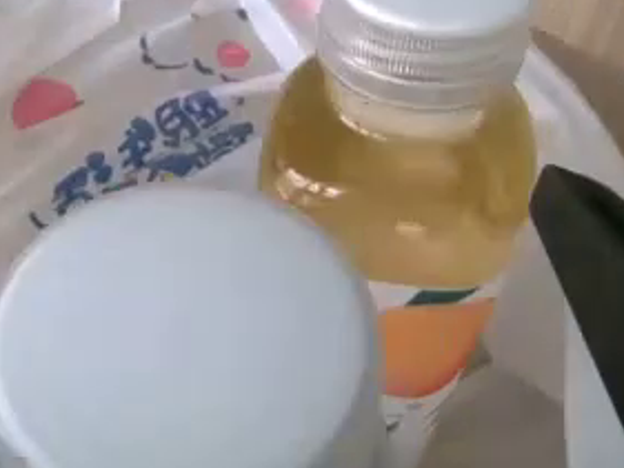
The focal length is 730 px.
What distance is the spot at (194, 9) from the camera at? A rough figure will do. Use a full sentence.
The distance between the lens and the spot at (194, 9) is 0.26 meters.
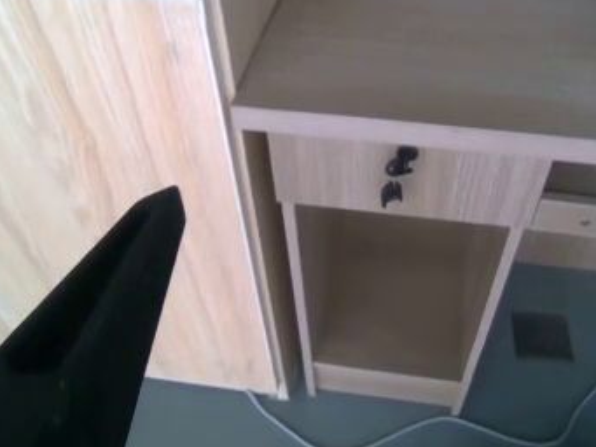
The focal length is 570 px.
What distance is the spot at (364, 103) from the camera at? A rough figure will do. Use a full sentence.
The distance between the lens and the spot at (364, 103) is 0.57 meters.
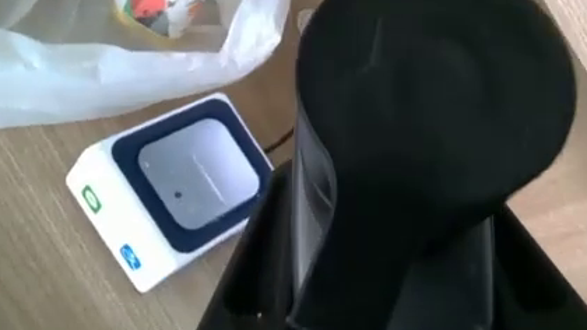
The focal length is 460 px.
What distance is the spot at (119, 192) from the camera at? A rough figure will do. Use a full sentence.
The distance between the lens and the spot at (119, 192) is 0.28 meters.
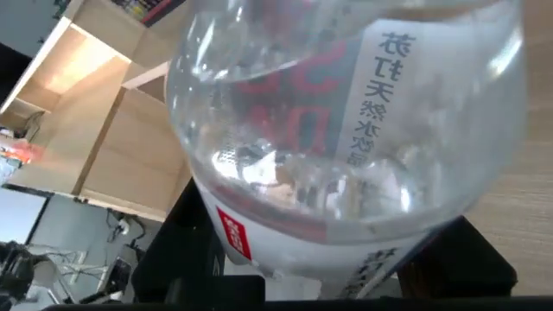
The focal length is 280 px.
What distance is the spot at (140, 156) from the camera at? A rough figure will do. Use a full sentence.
The distance between the lens and the spot at (140, 156) is 0.83 meters.
